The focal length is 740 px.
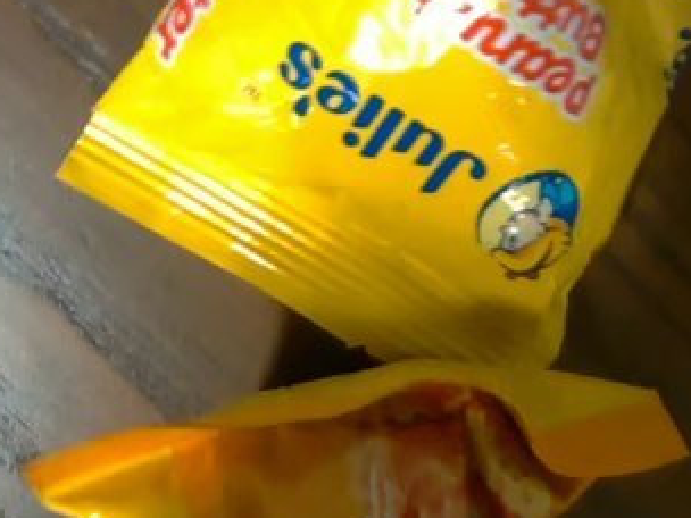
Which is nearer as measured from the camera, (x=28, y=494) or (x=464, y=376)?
(x=464, y=376)

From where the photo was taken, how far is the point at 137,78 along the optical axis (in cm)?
8.2

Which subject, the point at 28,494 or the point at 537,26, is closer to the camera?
the point at 537,26

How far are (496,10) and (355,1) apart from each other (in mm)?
14

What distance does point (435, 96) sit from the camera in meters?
0.075

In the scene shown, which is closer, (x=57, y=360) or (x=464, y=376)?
(x=464, y=376)

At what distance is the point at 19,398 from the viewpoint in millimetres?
101

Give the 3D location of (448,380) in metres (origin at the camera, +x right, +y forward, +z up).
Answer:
(0.011, 0.078, -0.013)

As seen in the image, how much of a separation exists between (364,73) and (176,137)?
0.023m

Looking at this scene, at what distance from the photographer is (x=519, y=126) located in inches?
2.98

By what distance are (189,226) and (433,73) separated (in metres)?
0.034

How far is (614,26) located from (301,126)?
0.115 ft

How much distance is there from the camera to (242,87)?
78mm

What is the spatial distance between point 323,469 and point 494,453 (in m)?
0.017

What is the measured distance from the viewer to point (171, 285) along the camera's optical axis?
10.0cm

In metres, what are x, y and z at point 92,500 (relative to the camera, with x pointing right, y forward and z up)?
(-0.025, 0.073, -0.024)

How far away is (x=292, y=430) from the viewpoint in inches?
2.96

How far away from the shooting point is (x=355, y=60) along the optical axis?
0.074 metres

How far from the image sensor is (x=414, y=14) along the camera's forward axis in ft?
0.236

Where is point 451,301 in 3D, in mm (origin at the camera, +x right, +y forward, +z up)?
(13, 89, -5)
